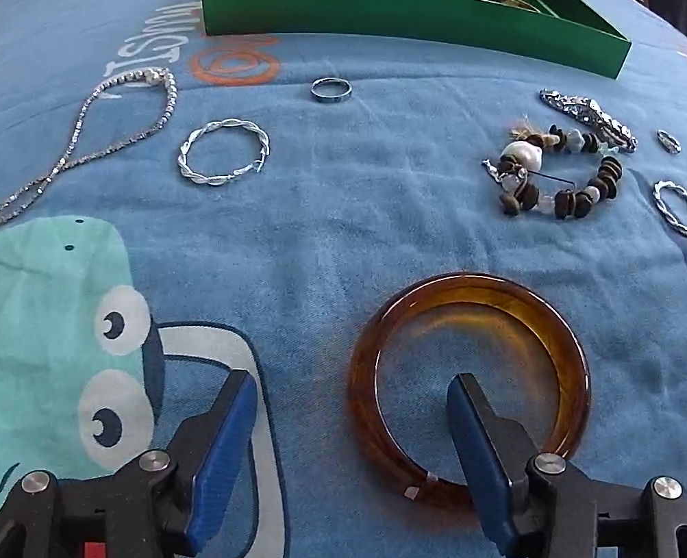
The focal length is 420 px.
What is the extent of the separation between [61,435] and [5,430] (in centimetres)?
2.6

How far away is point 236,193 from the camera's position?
15.7 cm

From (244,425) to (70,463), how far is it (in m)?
0.064

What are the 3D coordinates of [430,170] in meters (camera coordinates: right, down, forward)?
(0.035, -0.044, 0.166)

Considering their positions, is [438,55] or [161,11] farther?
[161,11]

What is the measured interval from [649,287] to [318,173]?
14.5 cm

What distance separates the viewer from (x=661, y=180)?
17.5 centimetres

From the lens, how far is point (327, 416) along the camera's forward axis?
4.64 inches

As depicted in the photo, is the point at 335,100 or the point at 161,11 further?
the point at 161,11

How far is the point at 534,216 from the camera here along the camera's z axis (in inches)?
6.10

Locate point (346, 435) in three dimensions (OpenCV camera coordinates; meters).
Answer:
(0.001, 0.045, 0.115)

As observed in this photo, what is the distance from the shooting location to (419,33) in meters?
0.232

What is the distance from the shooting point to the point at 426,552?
0.098 m

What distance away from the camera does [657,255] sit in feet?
0.487

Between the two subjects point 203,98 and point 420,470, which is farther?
point 203,98

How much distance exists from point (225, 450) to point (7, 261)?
13.3cm

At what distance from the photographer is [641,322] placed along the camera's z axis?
13.3cm

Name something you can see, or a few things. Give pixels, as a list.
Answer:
- amber bangle (363, 387)
- silver necklace (69, 153)
- small ring (333, 89)
